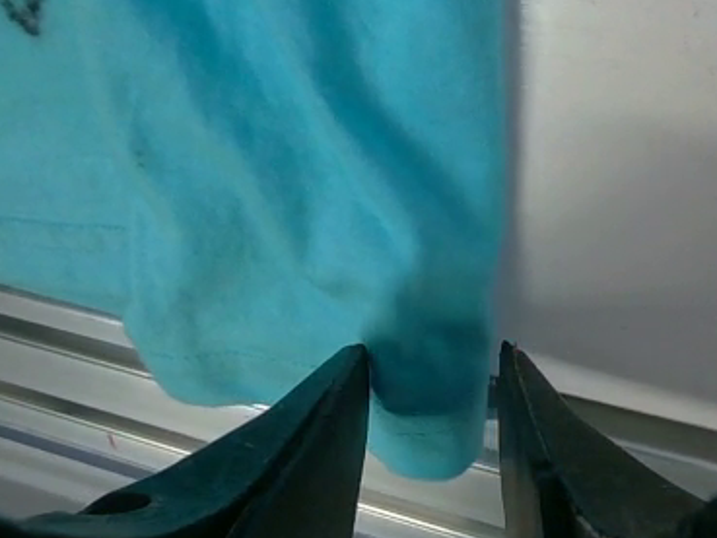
Tell me the distance from the viewpoint to pixel 375,212. [centimeters] Use a full sentence.
Answer: The camera is separated from pixel 375,212 by 13.7cm.
Give me the range from the camera to pixel 160,63. [centimeters] Use a full sentence.
Answer: The camera is separated from pixel 160,63 by 14.4cm.
Out of pixel 193,193 and pixel 545,133, which one is the farther away? Use a full sentence.
Answer: Of pixel 193,193 and pixel 545,133, the one sitting further away is pixel 193,193.
Give me the depth of pixel 67,20. [centimeters] Use a full sentence.
Answer: The depth of pixel 67,20 is 15.4cm.
